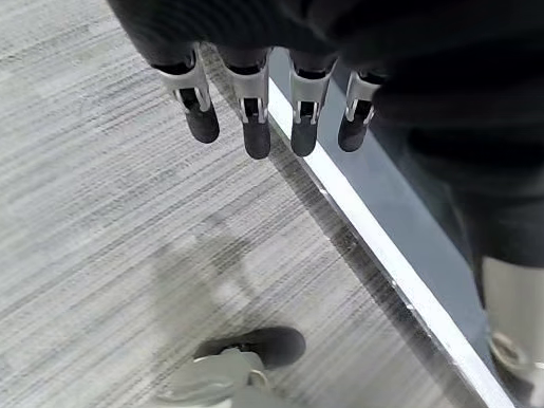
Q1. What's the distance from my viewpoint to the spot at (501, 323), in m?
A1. Its depth is about 0.08 m.

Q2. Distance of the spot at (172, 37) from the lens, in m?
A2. Approximately 0.08 m.

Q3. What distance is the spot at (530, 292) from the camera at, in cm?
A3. 7 cm.

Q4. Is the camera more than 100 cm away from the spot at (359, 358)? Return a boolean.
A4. false

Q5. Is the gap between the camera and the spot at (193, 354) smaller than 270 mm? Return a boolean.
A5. false

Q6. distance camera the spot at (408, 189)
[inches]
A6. Somewhere near 20 in.

